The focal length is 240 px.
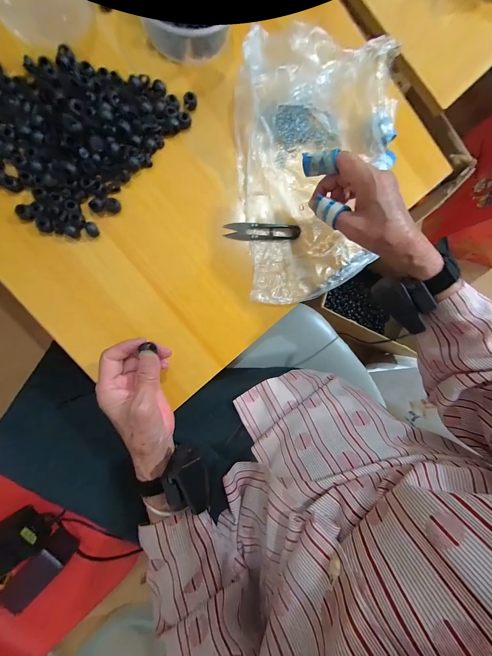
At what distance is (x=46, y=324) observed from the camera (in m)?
0.297

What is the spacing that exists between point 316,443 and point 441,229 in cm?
95.7

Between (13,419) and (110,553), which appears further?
(110,553)

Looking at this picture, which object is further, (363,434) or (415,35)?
(415,35)

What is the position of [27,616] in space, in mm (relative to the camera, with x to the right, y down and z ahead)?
(-412, 542, 459)

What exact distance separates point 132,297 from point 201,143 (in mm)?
224

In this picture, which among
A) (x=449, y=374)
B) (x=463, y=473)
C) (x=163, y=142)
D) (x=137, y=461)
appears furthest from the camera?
(x=163, y=142)

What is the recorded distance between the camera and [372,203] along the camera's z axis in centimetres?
24.1

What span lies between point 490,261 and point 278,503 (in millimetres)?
1215

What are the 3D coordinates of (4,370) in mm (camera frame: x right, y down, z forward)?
(-952, 166, 963)

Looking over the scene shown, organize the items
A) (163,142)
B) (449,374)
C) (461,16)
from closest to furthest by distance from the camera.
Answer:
(449,374)
(163,142)
(461,16)

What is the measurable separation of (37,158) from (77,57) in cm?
13.4

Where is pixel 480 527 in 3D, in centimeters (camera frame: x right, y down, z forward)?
(13.8, 11.7, 14.4)

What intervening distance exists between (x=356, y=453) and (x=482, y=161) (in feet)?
3.286

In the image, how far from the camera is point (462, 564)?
0.140 m

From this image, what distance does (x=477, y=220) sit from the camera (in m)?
0.744

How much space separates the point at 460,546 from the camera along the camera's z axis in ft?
0.473

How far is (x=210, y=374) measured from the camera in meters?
0.327

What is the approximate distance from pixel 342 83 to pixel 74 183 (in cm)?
35.1

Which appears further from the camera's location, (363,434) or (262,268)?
(262,268)

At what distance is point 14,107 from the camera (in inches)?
11.27

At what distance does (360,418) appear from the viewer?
0.293 meters

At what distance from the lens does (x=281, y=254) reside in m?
0.337
